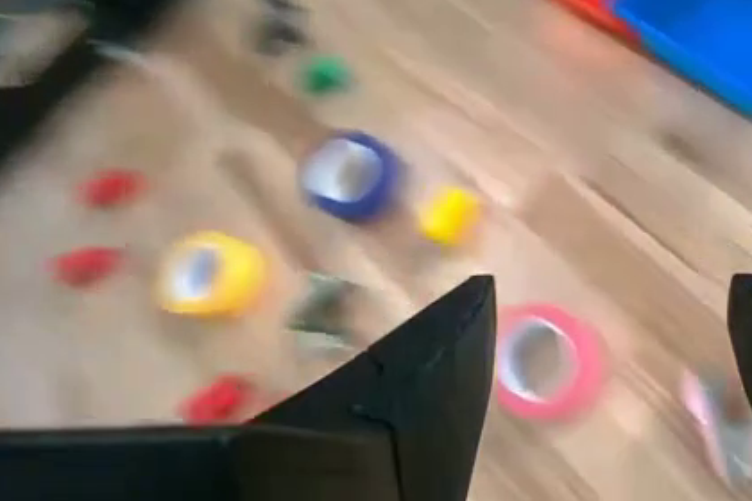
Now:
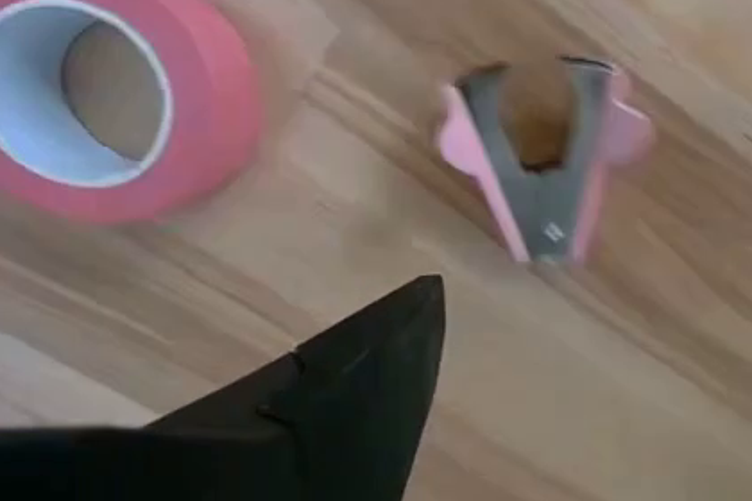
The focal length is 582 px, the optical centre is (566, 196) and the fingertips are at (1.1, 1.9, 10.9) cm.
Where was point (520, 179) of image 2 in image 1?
[726, 432]
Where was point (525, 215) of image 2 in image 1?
[724, 450]
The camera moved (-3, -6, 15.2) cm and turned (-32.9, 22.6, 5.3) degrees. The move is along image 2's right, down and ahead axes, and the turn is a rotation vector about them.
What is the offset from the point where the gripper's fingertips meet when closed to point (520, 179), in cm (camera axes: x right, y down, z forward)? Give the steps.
Same point in image 1: (726, 432)
Lens distortion: small
Corrected for the turn = (726, 432) rotated by (32.9, -22.6, -5.3) degrees = (488, 75)
Parallax in y = 75 - 179 = -104 px
Pixels from centre = 75 - 196 = -121 px
Depth = (focal length * move down - pixels from centre * move ahead) / parallax = (582 * (-6) - (-121) * 15.2) / (-104) = (-3492 - (-1839.2)) / (-104) = -1652.8 / (-104) = 15.9 cm
Right of the camera = (x - centre x) * depth / focal length = (520 - 566) * 15.9 / 582 = -1.3 cm
Down from the camera = (y - centre y) * depth / focal length = (179 - 196) * 15.9 / 582 = -0.5 cm
From the fingertips = (right, down, depth) - fingertips = (-1.3, -0.5, 15.9) - (1.1, 1.9, 10.9) = (-2.4, -2.4, 5.0) cm
Would closing now pinch that exact spot? no
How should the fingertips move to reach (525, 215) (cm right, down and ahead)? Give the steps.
Same point in image 1: (724, 450)
Lens distortion: small
Corrected for the turn = (724, 450) rotated by (32.9, -22.6, -5.3) degrees = (487, 91)
Parallax in y = 91 - 215 = -124 px
Pixels from centre = 91 - 196 = -105 px
Depth = (focal length * move down - pixels from centre * move ahead) / parallax = (582 * (-6) - (-105) * 15.2) / (-124) = (-3492 - (-1596)) / (-124) = -1896 / (-124) = 15.3 cm
Right of the camera = (x - centre x) * depth / focal length = (525 - 566) * 15.3 / 582 = -1.1 cm
Down from the camera = (y - centre y) * depth / focal length = (215 - 196) * 15.3 / 582 = 0.5 cm
From the fingertips = (right, down, depth) - fingertips = (-1.1, 0.5, 15.3) - (1.1, 1.9, 10.9) = (-2.2, -1.4, 4.4) cm
Would closing now pinch that exact spot? no
